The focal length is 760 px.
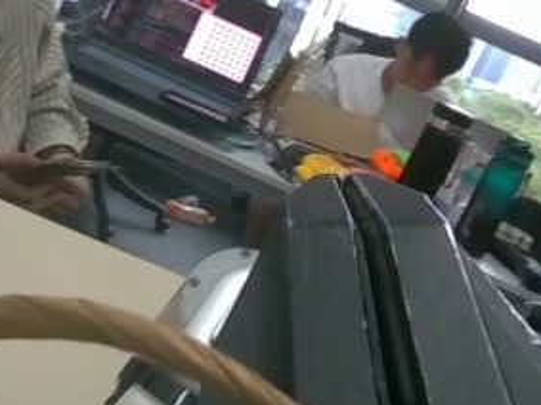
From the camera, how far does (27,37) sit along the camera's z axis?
44.57 inches

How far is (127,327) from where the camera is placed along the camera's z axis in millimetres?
66

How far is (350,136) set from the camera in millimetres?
1528

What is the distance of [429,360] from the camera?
0.212 ft

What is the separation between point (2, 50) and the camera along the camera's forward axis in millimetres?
1103

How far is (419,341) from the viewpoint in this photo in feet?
0.22

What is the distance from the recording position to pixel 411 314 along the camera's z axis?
0.07 meters

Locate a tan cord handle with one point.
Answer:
[35,319]

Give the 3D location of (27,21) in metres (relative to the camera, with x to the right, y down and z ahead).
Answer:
(-0.372, -0.275, 1.126)

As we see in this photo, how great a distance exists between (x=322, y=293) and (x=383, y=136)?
62.61 inches

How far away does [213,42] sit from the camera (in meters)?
1.59

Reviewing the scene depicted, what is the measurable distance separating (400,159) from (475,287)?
58.19 inches

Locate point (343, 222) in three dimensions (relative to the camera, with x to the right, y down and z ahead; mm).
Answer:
(7, 2, 79)
